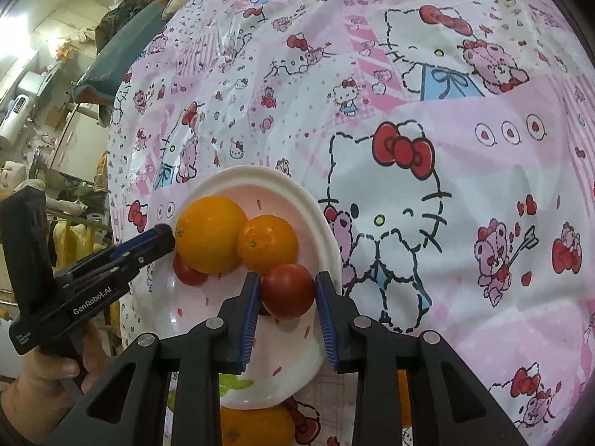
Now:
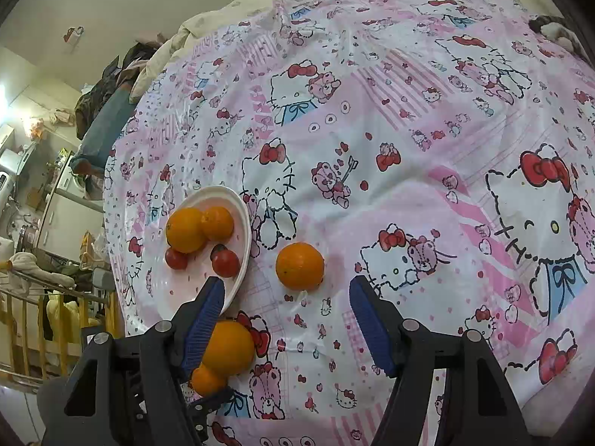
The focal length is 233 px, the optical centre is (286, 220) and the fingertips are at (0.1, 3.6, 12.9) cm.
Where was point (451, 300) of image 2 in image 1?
out of view
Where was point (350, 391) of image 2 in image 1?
out of view
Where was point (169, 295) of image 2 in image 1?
[176, 314]
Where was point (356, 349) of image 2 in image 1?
out of view
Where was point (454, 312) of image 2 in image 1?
out of view
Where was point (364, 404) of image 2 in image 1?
out of view
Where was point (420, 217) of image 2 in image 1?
[556, 358]
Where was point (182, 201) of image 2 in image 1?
[209, 176]
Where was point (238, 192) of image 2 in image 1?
[316, 196]
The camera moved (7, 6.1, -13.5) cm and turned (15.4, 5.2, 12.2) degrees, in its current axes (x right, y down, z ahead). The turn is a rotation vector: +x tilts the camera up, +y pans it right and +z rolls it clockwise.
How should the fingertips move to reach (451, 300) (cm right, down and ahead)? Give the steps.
Match in image 1: out of view, so can't triangulate
Depth ≈ 12.8 cm
Right of the camera ≈ 11.8 cm
Down from the camera ≈ 5.7 cm
Offset = (right, down, depth) - fingertips = (11.8, 5.7, 12.8) - (0.1, 3.6, 12.9) = (11.7, 2.1, -0.1) cm
If I closed now, would that point be between the fingertips? no
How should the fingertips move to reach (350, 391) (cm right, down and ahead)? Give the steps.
Match in image 1: out of view, so can't triangulate
Depth ≈ 13.7 cm
Right of the camera ≈ 4.8 cm
Down from the camera ≈ 13.0 cm
Offset = (right, down, depth) - fingertips = (4.8, 13.0, 13.7) - (0.1, 3.6, 12.9) = (4.7, 9.4, 0.8) cm
If I closed now, would that point be between the fingertips? no
